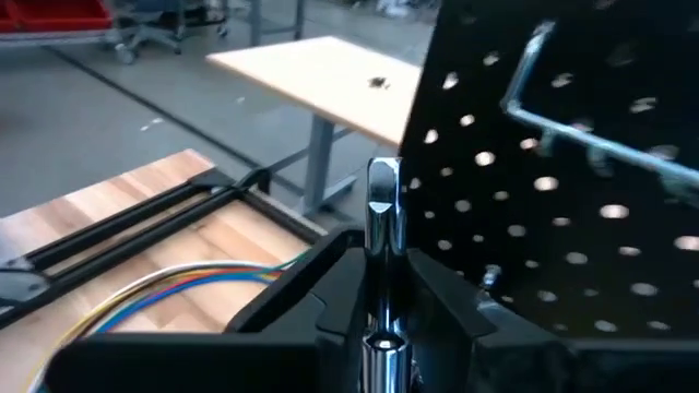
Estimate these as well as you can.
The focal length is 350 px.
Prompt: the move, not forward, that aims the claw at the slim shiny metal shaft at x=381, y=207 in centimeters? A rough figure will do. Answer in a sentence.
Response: Move 0 centimetres to the left and 2 centimetres up.

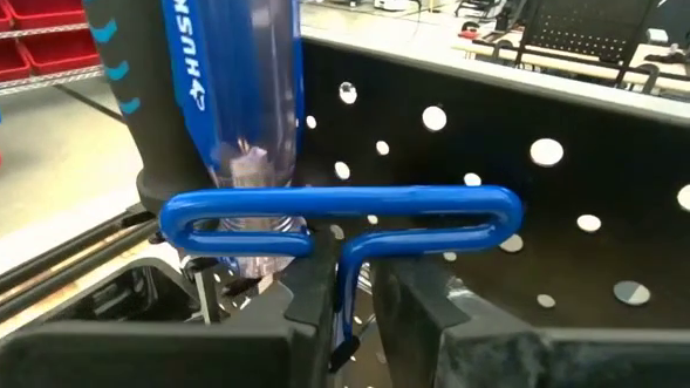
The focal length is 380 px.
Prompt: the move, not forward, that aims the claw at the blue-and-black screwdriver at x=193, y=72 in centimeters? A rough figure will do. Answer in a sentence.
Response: Move 5 centimetres to the left and 5 centimetres up.

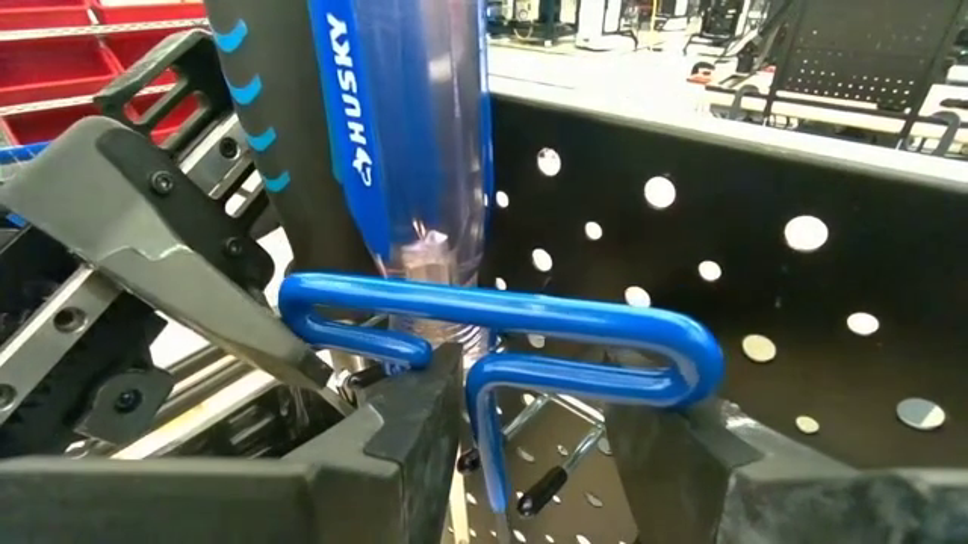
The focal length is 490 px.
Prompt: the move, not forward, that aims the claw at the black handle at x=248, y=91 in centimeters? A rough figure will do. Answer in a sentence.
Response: Move 7 centimetres to the left and 6 centimetres up.

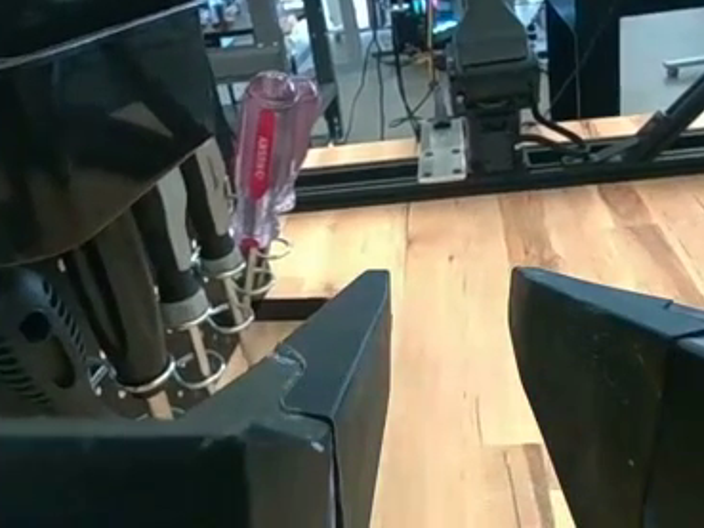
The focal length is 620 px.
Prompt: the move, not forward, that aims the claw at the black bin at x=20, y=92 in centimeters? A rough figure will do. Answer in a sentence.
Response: Move 8 centimetres to the left and 3 centimetres up.

